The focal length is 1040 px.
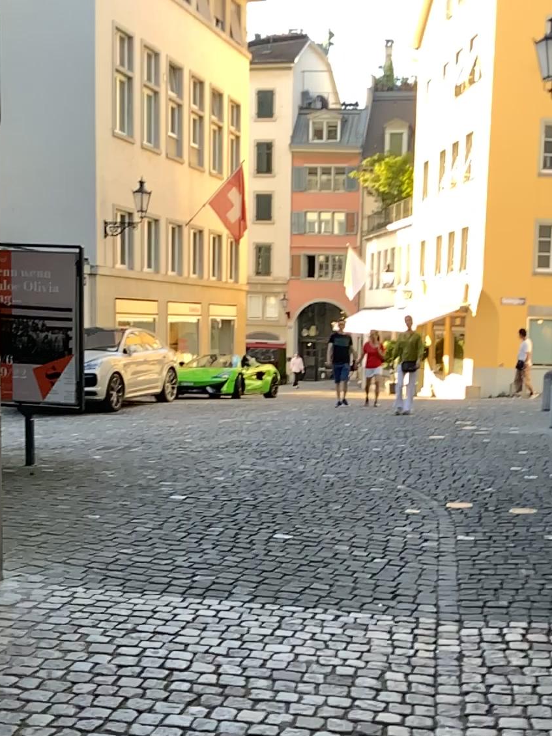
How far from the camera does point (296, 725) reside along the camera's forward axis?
10.8 feet

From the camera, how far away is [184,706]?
3.42 m

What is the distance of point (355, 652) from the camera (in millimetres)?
4074

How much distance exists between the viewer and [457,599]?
485 centimetres

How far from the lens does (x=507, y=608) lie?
467cm
